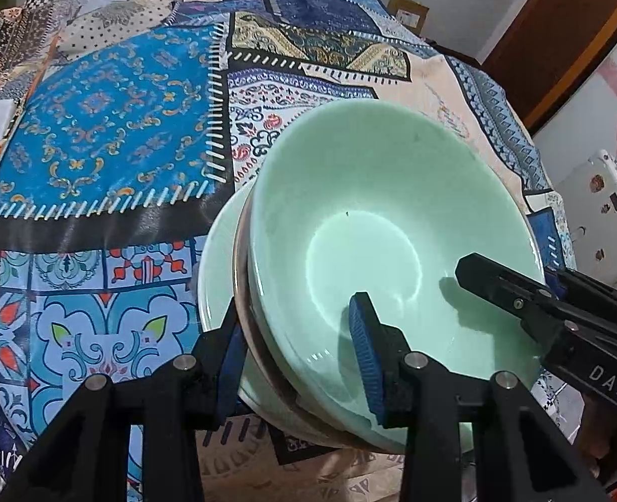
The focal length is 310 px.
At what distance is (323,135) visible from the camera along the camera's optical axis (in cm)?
12.0

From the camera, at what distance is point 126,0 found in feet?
1.251

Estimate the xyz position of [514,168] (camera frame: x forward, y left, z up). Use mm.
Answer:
(329, -273, 102)

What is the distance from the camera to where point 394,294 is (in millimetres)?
148

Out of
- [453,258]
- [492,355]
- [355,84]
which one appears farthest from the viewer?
[355,84]

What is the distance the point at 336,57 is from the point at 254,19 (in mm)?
115

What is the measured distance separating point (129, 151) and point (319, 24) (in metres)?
0.390

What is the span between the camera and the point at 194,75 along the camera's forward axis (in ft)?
0.846

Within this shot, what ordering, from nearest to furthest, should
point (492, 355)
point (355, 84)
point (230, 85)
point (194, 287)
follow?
point (492, 355) → point (194, 287) → point (230, 85) → point (355, 84)

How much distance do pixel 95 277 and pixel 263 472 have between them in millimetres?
161

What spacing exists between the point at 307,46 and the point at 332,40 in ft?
0.138

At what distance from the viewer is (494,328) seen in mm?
137

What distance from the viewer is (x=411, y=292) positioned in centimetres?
15.3

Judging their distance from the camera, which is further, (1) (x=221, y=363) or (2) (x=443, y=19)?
(2) (x=443, y=19)

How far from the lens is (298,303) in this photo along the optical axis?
123mm

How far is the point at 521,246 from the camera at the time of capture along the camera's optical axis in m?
0.138

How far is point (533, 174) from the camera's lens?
330 millimetres

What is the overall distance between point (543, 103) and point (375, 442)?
148.7 centimetres

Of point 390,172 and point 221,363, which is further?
point 390,172

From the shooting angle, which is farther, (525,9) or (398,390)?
(525,9)

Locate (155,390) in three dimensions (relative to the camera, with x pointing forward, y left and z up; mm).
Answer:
(65, 38, -36)

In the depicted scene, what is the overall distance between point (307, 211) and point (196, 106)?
7.50 inches

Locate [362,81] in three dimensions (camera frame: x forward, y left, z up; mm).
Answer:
(318, -65, 197)
